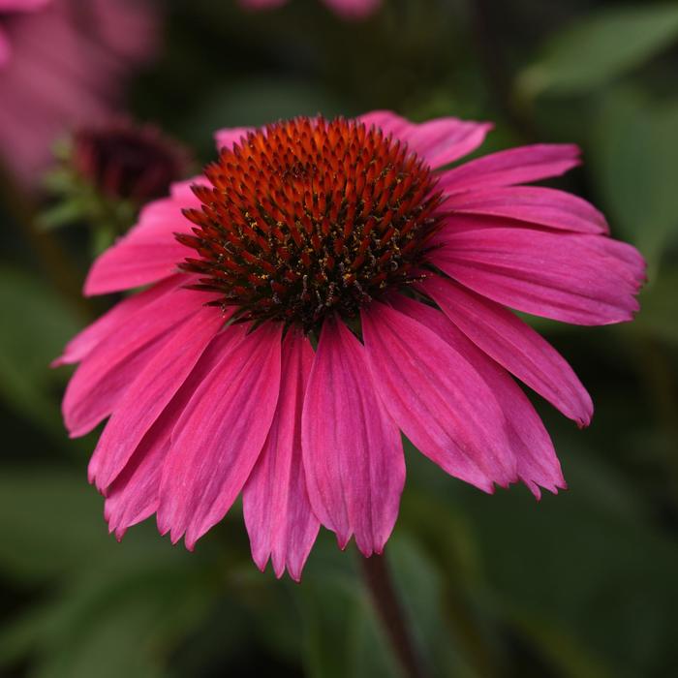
How much length does the pink ray petal at <283, 475> have in cm?
Answer: Around 3.2cm
Can the hand, opened 10cm, get around the echinacea flower at <368, 325>? Yes or no?
Answer: Yes
Say the depth of the echinacea flower at <368, 325>. Report lengths in cm.
Answer: Around 20.9cm
Depth reading at the coneflower center cone at <310, 222> in cm?
Answer: Around 21.6cm
Grasp planning: width of the coneflower center cone at <310, 222> in cm?
Answer: Around 3.7cm
How far off is the pink ray petal at <283, 475> from whoever took this picture in cm?
Answer: Around 19.7cm
